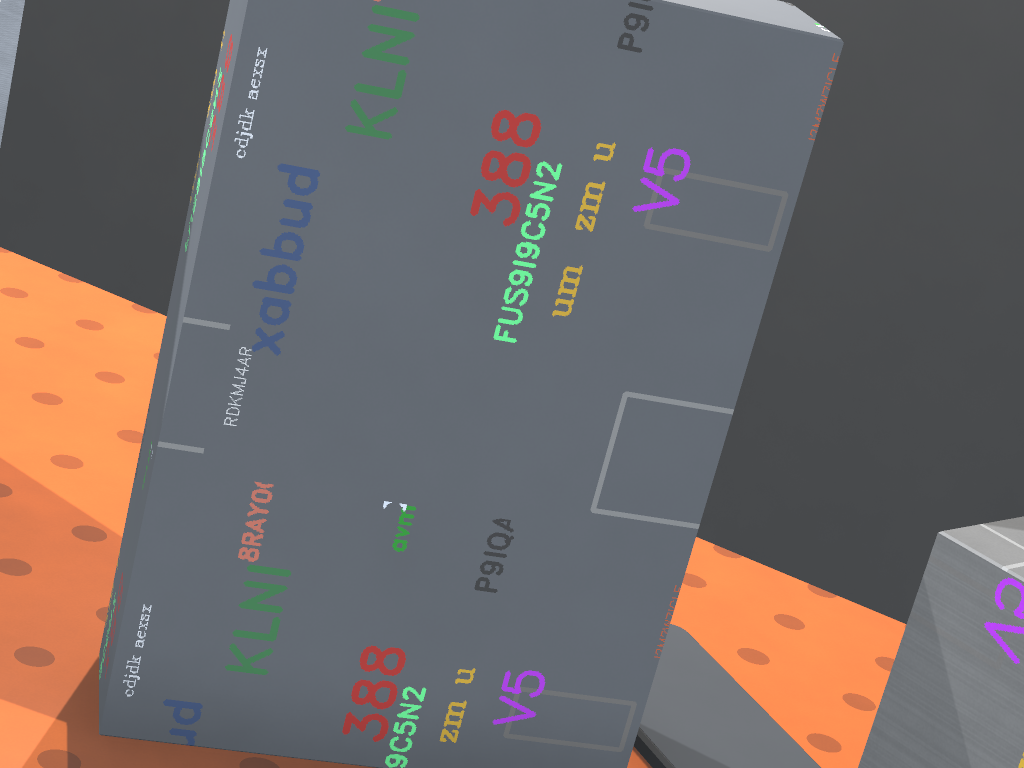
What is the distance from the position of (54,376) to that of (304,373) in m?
0.362

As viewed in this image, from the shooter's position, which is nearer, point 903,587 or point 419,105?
point 419,105

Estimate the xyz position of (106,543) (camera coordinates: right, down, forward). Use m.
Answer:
(-0.166, 0.065, 0.876)

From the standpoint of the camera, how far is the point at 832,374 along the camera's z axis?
118.1 cm

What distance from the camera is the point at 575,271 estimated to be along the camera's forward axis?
0.703 m

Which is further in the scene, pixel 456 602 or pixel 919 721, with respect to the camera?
pixel 456 602

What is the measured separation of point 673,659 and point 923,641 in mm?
234

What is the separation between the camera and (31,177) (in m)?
1.390

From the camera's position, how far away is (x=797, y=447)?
1.198 m

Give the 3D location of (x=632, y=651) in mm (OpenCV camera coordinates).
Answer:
(43, 95, 762)

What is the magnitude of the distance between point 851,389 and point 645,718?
39.5 centimetres

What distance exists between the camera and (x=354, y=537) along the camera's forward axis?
2.381ft

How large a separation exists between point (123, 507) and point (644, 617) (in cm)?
26.4

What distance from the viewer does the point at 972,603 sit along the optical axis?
64.6 cm

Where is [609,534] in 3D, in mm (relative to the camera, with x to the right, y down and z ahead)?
(34, 52, 743)

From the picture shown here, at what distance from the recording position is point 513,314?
70.5 centimetres

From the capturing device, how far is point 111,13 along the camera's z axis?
1337mm

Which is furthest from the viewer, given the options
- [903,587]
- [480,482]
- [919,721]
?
[903,587]

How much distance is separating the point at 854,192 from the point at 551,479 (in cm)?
47.7

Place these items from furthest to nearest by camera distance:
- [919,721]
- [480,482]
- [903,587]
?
[903,587] > [480,482] > [919,721]

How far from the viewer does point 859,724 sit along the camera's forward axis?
2.917 feet

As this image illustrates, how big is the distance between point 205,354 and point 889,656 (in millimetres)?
402

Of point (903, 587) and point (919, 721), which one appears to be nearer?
point (919, 721)
